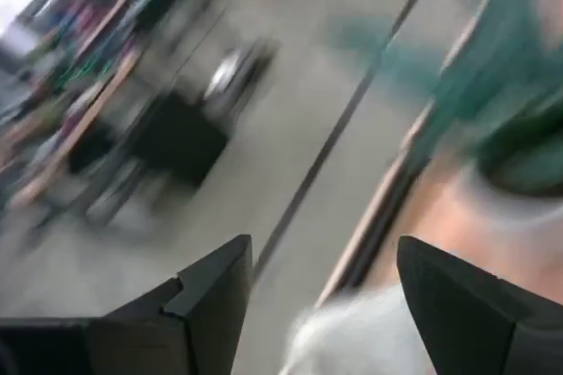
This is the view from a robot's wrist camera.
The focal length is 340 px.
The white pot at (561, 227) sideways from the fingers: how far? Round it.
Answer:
17 centimeters to the right
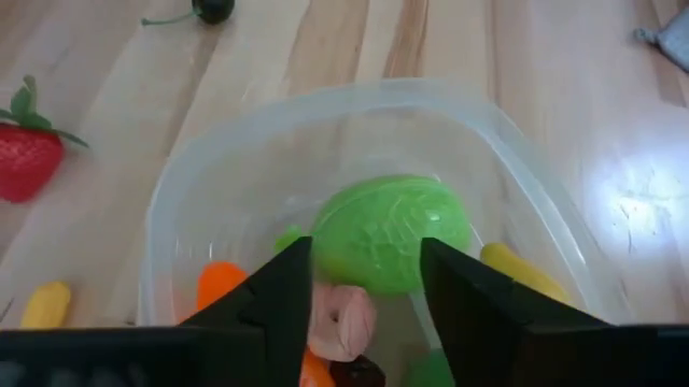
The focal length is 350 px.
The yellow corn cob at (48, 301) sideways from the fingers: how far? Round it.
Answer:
12 centimeters to the left
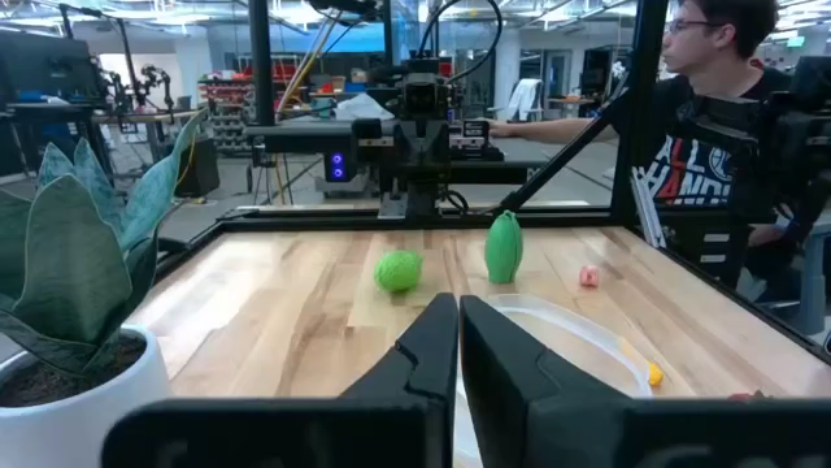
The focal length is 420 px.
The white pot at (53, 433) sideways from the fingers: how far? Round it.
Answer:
23 centimeters to the left
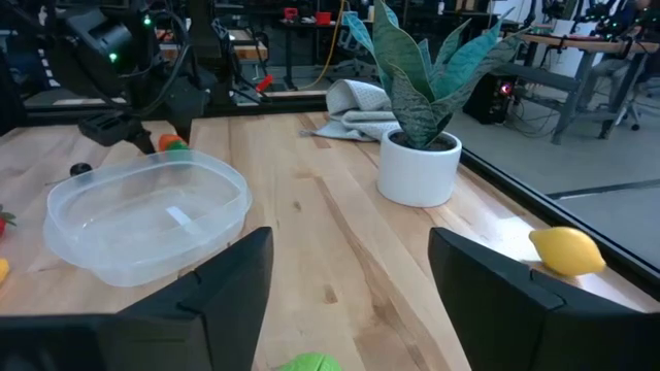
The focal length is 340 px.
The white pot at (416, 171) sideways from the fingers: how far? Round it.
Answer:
9 centimeters to the right
